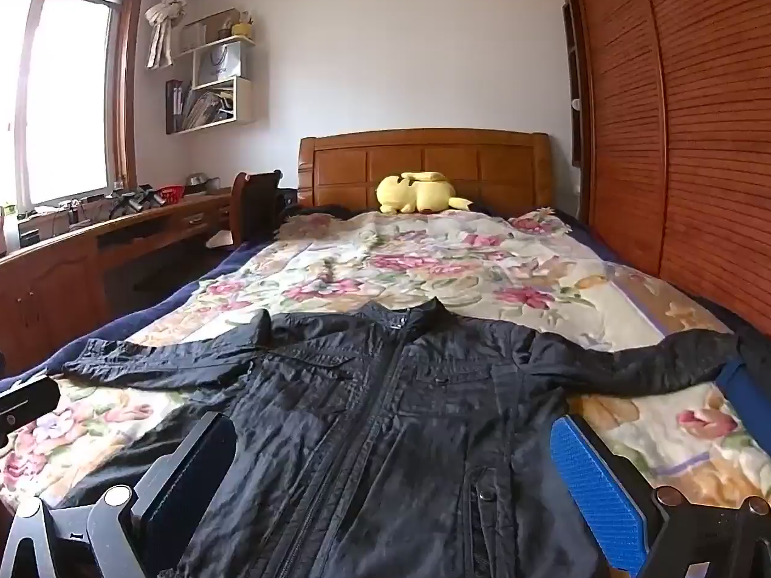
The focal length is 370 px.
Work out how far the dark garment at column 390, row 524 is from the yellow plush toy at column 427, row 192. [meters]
approximately 1.634 meters
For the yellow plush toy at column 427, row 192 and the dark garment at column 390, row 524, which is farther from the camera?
the yellow plush toy
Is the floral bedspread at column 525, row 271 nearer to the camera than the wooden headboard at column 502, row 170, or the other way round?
the floral bedspread
